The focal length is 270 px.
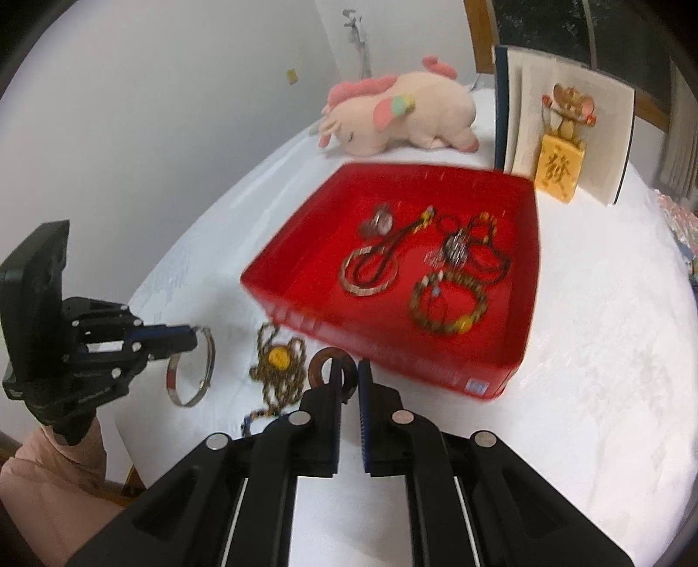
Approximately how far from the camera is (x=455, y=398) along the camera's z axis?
0.615 feet

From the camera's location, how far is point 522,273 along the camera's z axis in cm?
21.2

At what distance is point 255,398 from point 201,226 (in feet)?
1.496

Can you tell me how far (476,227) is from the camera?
0.947ft

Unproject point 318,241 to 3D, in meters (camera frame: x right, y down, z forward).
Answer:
(-0.038, -0.070, 0.333)

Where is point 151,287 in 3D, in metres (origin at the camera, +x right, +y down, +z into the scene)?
(-0.402, -0.021, 0.439)

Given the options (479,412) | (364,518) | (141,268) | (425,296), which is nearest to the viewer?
(364,518)

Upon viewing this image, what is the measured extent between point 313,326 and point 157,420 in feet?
0.806

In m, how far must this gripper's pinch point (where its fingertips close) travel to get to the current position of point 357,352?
0.089

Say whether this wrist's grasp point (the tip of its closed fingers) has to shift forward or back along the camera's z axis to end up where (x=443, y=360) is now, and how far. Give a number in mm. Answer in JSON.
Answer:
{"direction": "forward", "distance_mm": 27}

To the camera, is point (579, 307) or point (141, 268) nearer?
point (579, 307)

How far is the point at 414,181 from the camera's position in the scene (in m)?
0.314

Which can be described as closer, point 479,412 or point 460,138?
point 479,412

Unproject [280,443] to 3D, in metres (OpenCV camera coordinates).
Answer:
(-0.019, 0.041, 0.066)

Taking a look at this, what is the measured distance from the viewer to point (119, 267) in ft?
2.690

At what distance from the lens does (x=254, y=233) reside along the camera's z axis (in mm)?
417

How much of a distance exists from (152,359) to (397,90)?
1.659ft

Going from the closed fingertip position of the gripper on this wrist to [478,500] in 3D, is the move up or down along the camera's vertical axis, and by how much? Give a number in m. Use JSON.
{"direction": "down", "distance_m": 0.017}

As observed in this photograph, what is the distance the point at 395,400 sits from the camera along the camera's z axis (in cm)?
9.2

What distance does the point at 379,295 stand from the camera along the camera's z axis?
0.882ft

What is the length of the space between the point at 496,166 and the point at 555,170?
95mm

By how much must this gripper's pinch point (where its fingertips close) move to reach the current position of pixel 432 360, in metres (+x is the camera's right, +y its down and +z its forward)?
(0.053, 0.004, 0.035)

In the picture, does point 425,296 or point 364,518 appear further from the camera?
point 425,296

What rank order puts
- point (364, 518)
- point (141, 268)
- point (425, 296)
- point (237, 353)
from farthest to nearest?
point (141, 268), point (237, 353), point (425, 296), point (364, 518)

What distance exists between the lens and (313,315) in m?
0.206

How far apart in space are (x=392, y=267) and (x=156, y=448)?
0.356 metres

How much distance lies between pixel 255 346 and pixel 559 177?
46.3 cm
